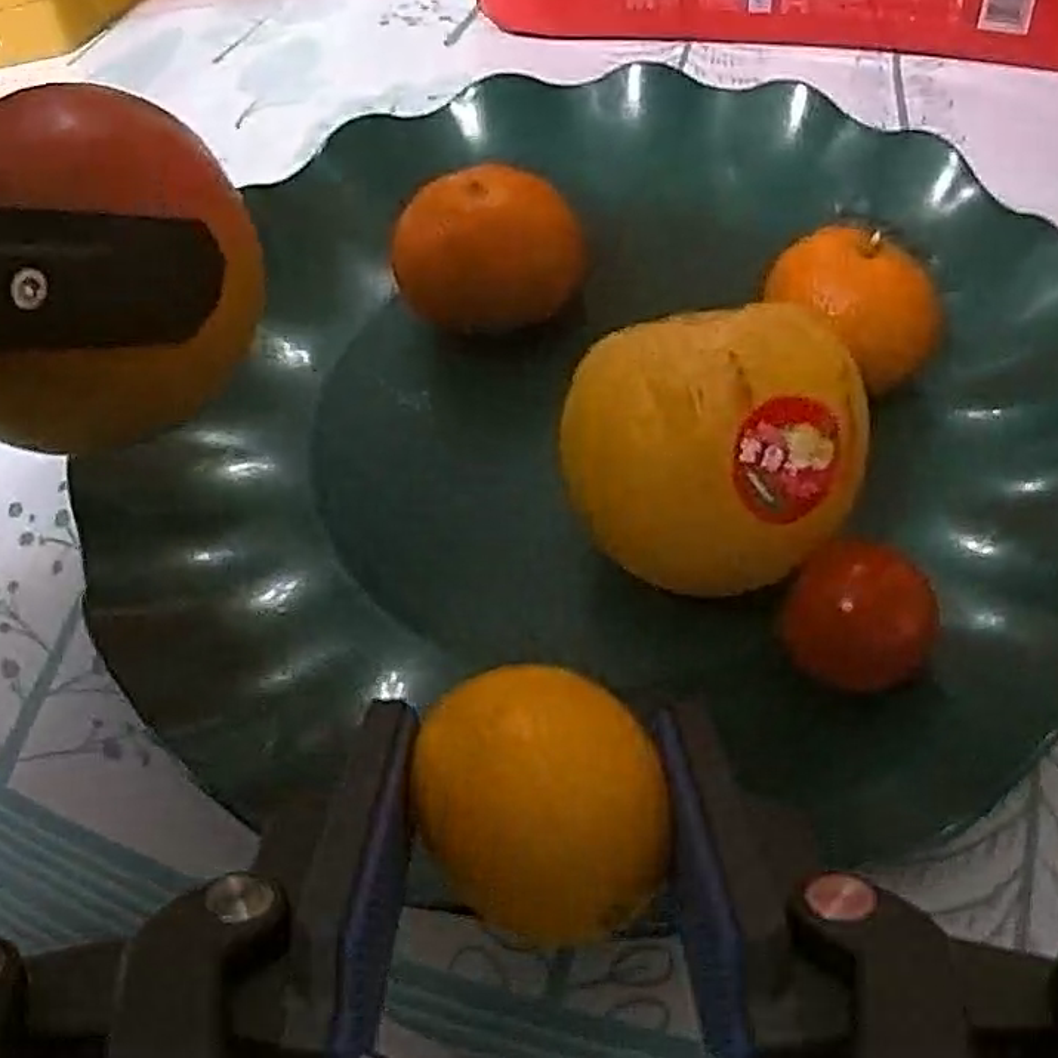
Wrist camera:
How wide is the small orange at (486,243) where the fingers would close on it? ~4.6 cm
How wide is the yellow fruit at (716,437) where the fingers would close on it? ~5.3 cm
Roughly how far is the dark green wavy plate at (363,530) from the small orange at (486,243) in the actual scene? ~7.1 cm
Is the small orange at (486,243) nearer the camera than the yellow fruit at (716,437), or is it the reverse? the yellow fruit
